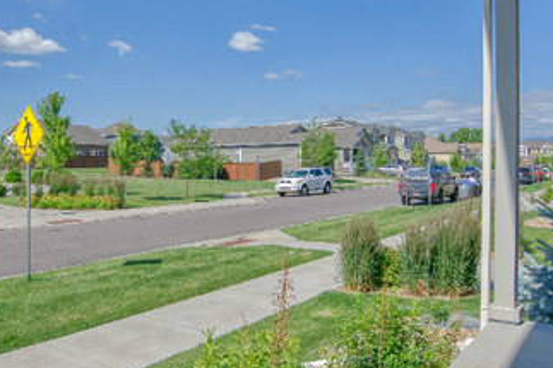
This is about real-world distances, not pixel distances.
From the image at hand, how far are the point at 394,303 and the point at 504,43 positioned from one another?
244cm

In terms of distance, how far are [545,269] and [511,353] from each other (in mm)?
1762

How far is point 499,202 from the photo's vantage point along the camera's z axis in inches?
206

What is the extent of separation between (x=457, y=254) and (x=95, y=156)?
72640 millimetres

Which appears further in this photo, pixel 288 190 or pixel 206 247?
pixel 288 190

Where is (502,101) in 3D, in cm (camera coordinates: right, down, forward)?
(192, -72, 510)

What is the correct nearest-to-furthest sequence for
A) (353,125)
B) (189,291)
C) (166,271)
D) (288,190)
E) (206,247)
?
(189,291), (166,271), (206,247), (288,190), (353,125)

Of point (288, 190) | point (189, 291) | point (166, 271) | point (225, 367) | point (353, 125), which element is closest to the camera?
point (225, 367)

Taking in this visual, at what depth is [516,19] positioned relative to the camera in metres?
5.03

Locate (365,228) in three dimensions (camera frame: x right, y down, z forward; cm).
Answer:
(127, 65, 848)

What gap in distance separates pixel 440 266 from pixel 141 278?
4493 mm

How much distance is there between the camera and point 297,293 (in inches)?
314

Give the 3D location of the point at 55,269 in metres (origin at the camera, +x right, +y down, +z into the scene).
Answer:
(-4.07, 1.58, 9.81)

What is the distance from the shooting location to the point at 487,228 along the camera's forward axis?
5241mm

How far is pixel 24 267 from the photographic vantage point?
10.1 meters

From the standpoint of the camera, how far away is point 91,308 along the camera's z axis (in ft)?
22.6

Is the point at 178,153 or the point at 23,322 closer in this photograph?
the point at 23,322

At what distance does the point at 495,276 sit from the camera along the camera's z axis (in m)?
5.30

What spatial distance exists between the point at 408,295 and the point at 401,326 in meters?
3.81

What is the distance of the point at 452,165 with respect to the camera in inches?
2378

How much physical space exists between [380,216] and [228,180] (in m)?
31.4

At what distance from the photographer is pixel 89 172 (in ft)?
192

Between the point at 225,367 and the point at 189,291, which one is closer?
the point at 225,367
